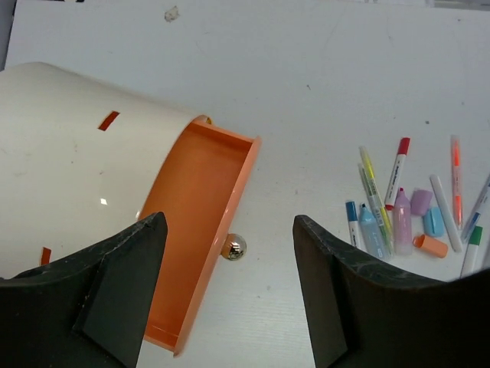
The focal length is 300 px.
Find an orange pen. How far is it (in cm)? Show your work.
Position in the image: (455, 139)
Opposite edges: (454, 135), (458, 228)
Size in pixels = sqrt((458 - 454)^2 + (228 - 135)^2) = 93 px
True size: about 15.2 cm
Depth = focal length * true size / size in pixels = 300 * 15.2 / 93 = 49.0 cm
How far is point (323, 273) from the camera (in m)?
0.094
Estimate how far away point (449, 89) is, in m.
0.506
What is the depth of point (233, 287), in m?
0.448
